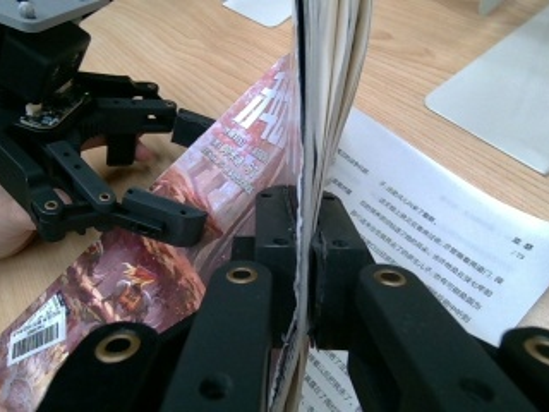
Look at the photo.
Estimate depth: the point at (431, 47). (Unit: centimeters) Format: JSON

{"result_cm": 26.0}

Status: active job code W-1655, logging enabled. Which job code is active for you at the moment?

W-1655

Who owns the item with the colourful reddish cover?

I can't tell who owns it.

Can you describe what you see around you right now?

My black gripper jaws are closed around some upright pages above a light tabletop. A colourful reddish cover with a barcode is on the left, and white paper printed with dark text is on the right. Another black gripper-like device reaches in from the left, with part of a hand near it.

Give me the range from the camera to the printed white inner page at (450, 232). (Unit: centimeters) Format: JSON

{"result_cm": 19.1}

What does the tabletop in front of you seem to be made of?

It seems to be made of light-coloured wood or a wood-look material.

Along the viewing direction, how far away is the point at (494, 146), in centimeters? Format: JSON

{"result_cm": 20.9}

